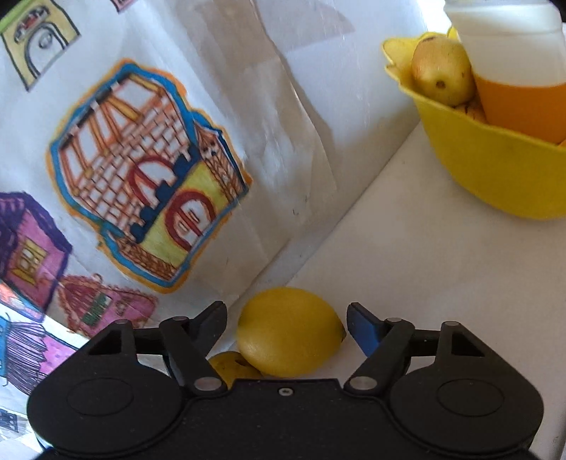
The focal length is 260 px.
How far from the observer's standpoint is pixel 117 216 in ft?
0.334

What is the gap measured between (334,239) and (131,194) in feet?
0.490

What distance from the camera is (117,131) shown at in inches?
3.44

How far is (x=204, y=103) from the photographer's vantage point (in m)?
0.106

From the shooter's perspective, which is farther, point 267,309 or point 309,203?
point 309,203

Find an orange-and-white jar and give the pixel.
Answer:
[513,64]

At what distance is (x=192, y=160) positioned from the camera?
0.381 feet

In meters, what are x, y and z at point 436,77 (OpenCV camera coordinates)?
(0.104, -0.115, 0.134)

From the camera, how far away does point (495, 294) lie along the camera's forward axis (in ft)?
0.420

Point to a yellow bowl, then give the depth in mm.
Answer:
[495, 170], 110 mm

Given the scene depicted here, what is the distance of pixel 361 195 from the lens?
217mm

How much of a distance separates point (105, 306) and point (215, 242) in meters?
0.071

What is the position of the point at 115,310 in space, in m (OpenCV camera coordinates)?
(-0.089, 0.035, 0.114)

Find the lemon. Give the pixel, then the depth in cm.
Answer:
(290,331), 11.3 cm

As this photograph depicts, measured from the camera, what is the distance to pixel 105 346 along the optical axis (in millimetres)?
64

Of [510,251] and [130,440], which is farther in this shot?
[510,251]

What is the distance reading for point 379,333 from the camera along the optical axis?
0.092 meters

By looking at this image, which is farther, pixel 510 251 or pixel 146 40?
pixel 510 251

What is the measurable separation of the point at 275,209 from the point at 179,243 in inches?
2.52

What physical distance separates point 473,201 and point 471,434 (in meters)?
0.185
